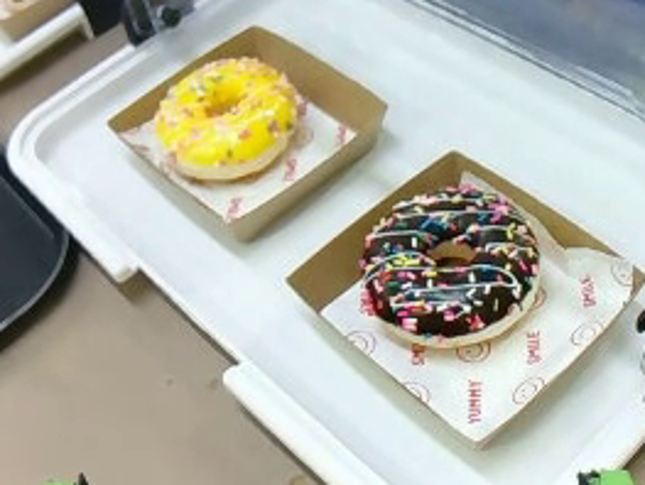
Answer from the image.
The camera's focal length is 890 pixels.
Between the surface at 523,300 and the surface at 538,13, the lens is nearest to the surface at 538,13.
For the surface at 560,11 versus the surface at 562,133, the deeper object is the surface at 562,133.
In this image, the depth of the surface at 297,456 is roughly 44cm.
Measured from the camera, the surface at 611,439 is 39cm away.
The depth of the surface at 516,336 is 45cm.
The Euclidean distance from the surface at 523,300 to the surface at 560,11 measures 16cm.
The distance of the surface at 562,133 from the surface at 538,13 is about 22cm.
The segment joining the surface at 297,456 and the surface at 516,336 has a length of 13cm.
